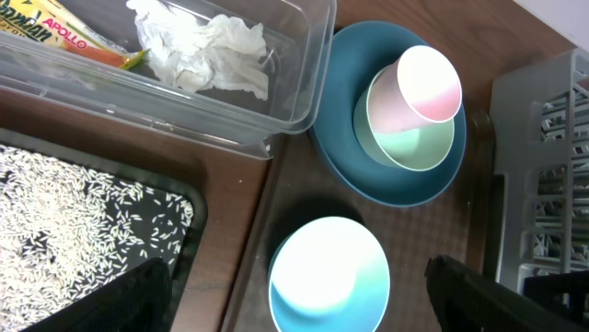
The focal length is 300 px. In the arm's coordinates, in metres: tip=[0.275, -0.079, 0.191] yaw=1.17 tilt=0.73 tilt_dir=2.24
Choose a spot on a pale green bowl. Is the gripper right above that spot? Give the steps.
Pale green bowl: at (414, 150)
Going straight down, the gripper lands at: (210, 235)
Error right in the image: about 0.221 m
Error up in the image: about 0.094 m
Image right, in the arm's axes = (cos(yaw), sin(yaw)) = (cos(1.17), sin(1.17)) = (0.390, 0.921)
Image up, in the arm's axes = (-sin(yaw), cos(yaw)) = (-0.921, 0.390)
Move = error right * image right + error up * image up = 0.221 * (0.390, 0.921) + 0.094 * (-0.921, 0.390) = (0.000, 0.240) m
Target = tip + move = (0.275, -0.079) + (0.000, 0.240) = (0.275, 0.161) m
Length of the move = sqrt(0.000^2 + 0.240^2) = 0.240 m
Lined up (within 0.02 m)? 0.240 >= 0.02, so no
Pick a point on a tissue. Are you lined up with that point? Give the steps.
Tissue: at (203, 56)
Going straight down, the gripper lands at: (210, 235)
Error right in the image: about -0.019 m
Error up in the image: about 0.157 m
Image right, in the arm's axes = (cos(yaw), sin(yaw)) = (cos(1.17), sin(1.17)) = (0.390, 0.921)
Image up, in the arm's axes = (-sin(yaw), cos(yaw)) = (-0.921, 0.390)
Move = error right * image right + error up * image up = -0.019 * (0.390, 0.921) + 0.157 * (-0.921, 0.390) = (-0.152, 0.044) m
Target = tip + move = (0.275, -0.079) + (-0.152, 0.044) = (0.123, -0.035) m
Length of the move = sqrt((-0.152)^2 + 0.044^2) = 0.158 m
Lined up (within 0.02 m)? 0.158 >= 0.02, so no
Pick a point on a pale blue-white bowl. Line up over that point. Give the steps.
Pale blue-white bowl: at (328, 276)
Going straight down, the gripper lands at: (210, 235)
Error right in the image: about 0.119 m
Error up in the image: about -0.043 m
Image right, in the arm's axes = (cos(yaw), sin(yaw)) = (cos(1.17), sin(1.17)) = (0.390, 0.921)
Image up, in the arm's axes = (-sin(yaw), cos(yaw)) = (-0.921, 0.390)
Move = error right * image right + error up * image up = 0.119 * (0.390, 0.921) + (-0.043) * (-0.921, 0.390) = (0.086, 0.093) m
Target = tip + move = (0.275, -0.079) + (0.086, 0.093) = (0.361, 0.014) m
Length of the move = sqrt(0.086^2 + 0.093^2) = 0.127 m
Lined up before the move (within 0.02 m)? 0.127 >= 0.02, so no
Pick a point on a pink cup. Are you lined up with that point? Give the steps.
Pink cup: at (416, 95)
Going straight down, the gripper lands at: (210, 235)
Error right in the image: about 0.191 m
Error up in the image: about 0.143 m
Image right, in the arm's axes = (cos(yaw), sin(yaw)) = (cos(1.17), sin(1.17)) = (0.390, 0.921)
Image up, in the arm's axes = (-sin(yaw), cos(yaw)) = (-0.921, 0.390)
Move = error right * image right + error up * image up = 0.191 * (0.390, 0.921) + 0.143 * (-0.921, 0.390) = (-0.057, 0.232) m
Target = tip + move = (0.275, -0.079) + (-0.057, 0.232) = (0.218, 0.153) m
Length of the move = sqrt((-0.057)^2 + 0.232^2) = 0.239 m
Lined up (within 0.02 m)? 0.239 >= 0.02, so no
